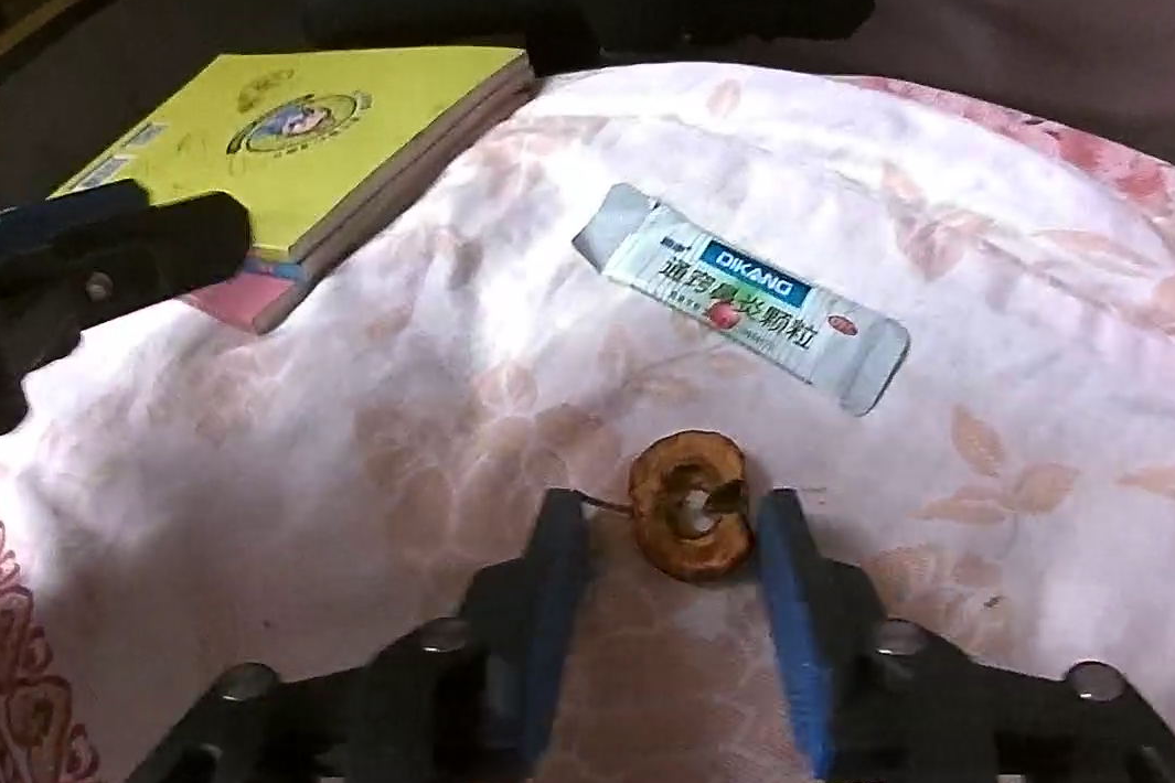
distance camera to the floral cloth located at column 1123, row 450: 0.122 meters
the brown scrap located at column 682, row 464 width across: 0.020 meters
